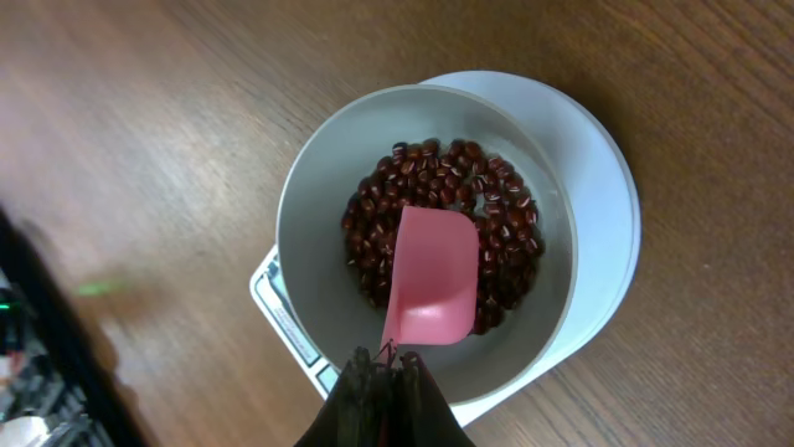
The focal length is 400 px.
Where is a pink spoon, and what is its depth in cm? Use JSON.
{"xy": [437, 252], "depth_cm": 11.4}
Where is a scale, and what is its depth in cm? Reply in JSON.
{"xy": [575, 140], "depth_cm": 16.5}
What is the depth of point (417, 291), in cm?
11.0
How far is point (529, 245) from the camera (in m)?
0.17
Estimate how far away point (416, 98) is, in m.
0.15
